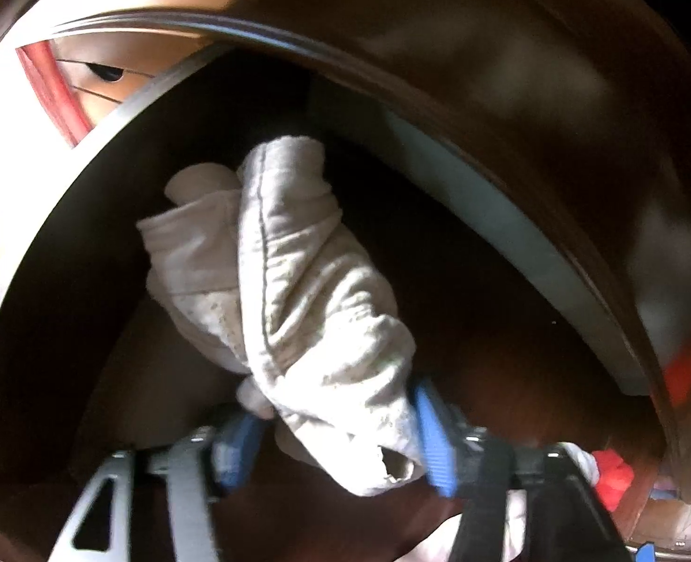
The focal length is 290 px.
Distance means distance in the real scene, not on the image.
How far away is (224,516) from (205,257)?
106 mm

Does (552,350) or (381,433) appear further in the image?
(552,350)

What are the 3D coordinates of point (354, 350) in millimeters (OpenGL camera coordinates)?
(3, -18, -75)

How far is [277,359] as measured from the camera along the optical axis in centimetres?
7.4

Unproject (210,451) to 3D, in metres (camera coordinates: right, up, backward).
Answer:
(-0.036, -0.045, -0.061)

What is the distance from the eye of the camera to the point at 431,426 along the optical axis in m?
0.073

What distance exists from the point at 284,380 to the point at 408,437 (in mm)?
40

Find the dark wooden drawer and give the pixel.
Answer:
(67, 248)

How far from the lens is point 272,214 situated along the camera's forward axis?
0.251 ft

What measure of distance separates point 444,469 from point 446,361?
72mm

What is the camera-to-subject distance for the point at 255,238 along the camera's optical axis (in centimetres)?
7.6

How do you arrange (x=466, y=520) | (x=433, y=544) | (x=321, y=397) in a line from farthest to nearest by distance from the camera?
(x=433, y=544)
(x=321, y=397)
(x=466, y=520)

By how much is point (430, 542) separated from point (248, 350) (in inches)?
5.29

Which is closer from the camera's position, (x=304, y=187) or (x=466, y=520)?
(x=466, y=520)

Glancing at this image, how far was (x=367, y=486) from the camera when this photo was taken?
0.230 feet

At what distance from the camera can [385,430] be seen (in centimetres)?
7.2

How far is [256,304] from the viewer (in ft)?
0.240

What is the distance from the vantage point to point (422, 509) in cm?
10.4
